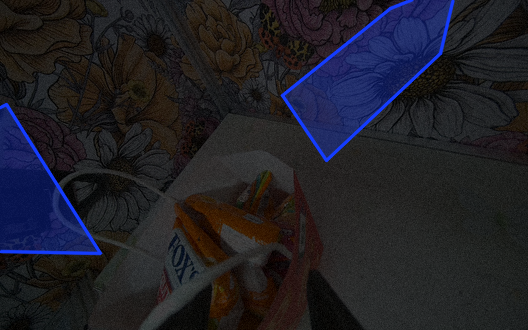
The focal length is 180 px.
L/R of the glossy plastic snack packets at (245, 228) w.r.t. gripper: left
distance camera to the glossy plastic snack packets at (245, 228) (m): 0.174
